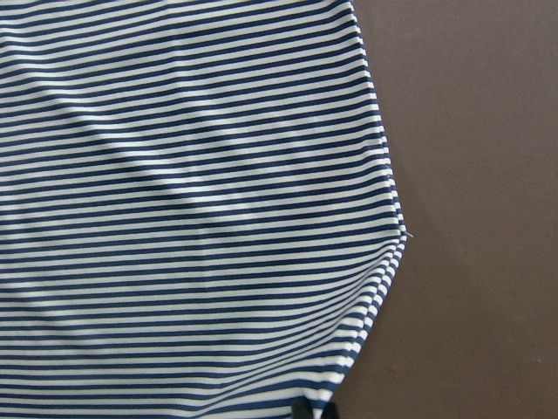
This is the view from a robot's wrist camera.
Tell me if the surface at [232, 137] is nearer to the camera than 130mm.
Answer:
No.
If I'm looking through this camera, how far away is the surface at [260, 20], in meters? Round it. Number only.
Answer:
0.23
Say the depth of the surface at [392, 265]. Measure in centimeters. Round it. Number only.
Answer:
22
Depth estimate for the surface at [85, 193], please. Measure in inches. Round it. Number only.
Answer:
10
